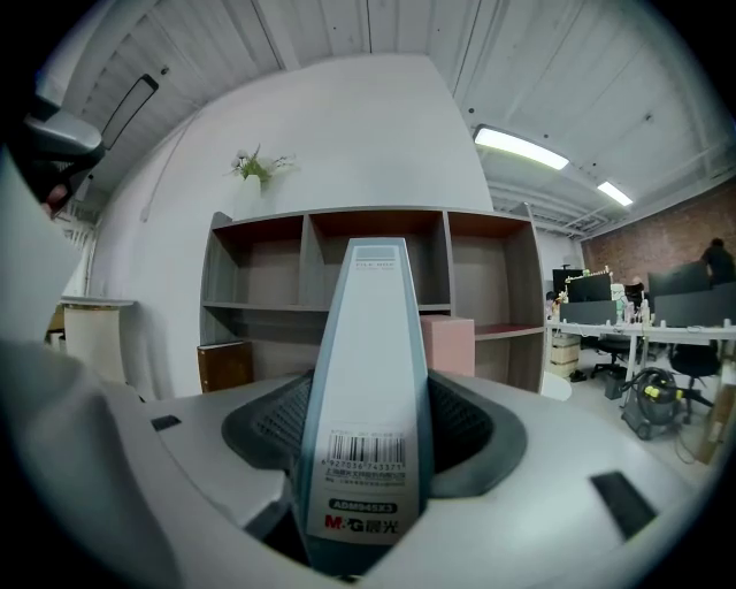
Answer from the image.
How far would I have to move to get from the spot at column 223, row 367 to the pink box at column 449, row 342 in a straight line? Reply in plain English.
Roughly 53.3 cm.
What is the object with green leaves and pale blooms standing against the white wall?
It is a flower arrangement in a white vase.
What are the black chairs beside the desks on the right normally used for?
They are normally used for sitting on while working at a desk.
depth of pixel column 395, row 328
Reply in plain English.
About 10.5 cm from the camera.
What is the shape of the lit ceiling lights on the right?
The lit ceiling lights are long rectangles.
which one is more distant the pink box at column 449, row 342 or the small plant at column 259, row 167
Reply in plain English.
The small plant is more distant.
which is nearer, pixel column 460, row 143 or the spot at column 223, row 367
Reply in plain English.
Going with the spot at column 223, row 367.
